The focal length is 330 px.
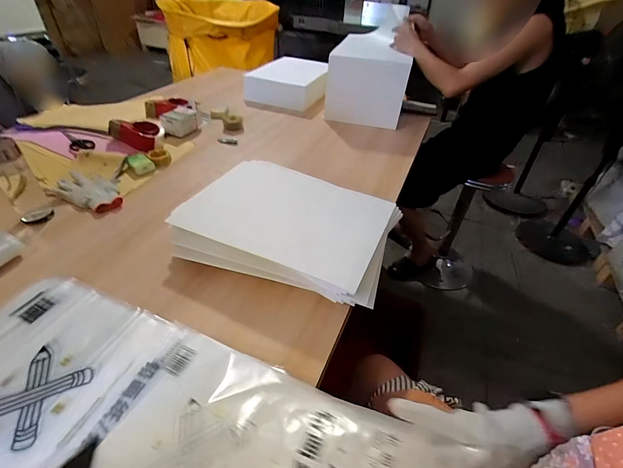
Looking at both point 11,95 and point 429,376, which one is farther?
point 429,376

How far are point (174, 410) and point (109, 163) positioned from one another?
0.81 meters

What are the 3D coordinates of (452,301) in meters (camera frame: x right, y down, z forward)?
(0.781, 0.373, 1.807)

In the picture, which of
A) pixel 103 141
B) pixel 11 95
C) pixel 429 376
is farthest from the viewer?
pixel 429 376

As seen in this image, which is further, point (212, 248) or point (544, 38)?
point (544, 38)

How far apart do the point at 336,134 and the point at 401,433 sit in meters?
1.12

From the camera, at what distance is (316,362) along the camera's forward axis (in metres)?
0.54

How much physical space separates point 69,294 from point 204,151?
64.7cm

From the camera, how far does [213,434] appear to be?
394 millimetres

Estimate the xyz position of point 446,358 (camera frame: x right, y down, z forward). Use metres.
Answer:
(0.669, 0.615, 1.609)

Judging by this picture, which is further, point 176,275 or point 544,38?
point 544,38

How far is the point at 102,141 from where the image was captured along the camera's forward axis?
1.06 meters

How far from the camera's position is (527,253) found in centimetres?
210.0

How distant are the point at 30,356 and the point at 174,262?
264 mm

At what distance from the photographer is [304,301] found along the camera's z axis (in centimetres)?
61.9

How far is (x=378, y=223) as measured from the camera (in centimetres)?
79.4

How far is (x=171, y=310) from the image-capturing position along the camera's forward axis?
61.4cm

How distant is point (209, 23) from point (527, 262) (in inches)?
104.42

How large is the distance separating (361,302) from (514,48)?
107.0 cm

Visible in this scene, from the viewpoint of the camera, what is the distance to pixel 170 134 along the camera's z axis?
118.4cm

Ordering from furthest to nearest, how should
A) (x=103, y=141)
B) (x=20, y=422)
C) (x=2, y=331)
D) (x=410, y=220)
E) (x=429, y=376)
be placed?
(x=410, y=220)
(x=429, y=376)
(x=103, y=141)
(x=2, y=331)
(x=20, y=422)

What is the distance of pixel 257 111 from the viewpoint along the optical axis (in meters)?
1.45

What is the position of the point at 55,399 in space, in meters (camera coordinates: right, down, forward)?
(-0.368, 0.238, 0.468)
